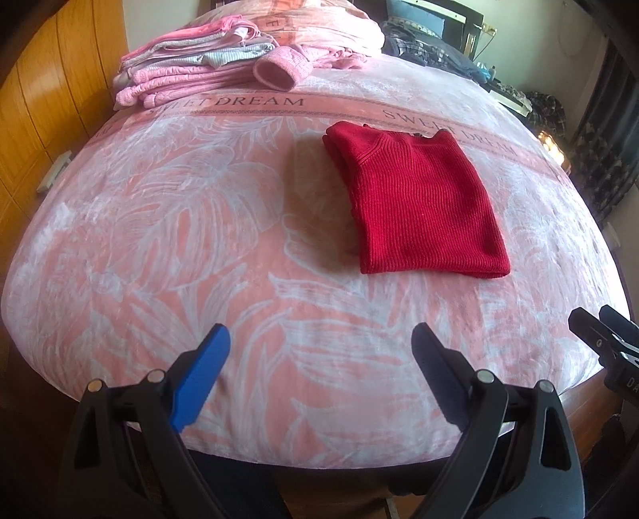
What's the range from the camera to point 187,111?
It's 41.6 centimetres away.
How far into the scene is point 274,221, counting from the camera?
Around 28.0 centimetres.
how far apart point 363,244 and point 353,341
Approximately 9.6 centimetres.
Next: depth of point 170,120 minus depth of point 353,341.
About 17.9 centimetres further away.
How far is point 408,110 from point 170,120?
My estimate is 56.0 centimetres.
Farther one, point 509,247 or point 363,244?
Point 509,247 is further.
What's the camera depth reading for point 408,110?
Roughly 49.6 centimetres.
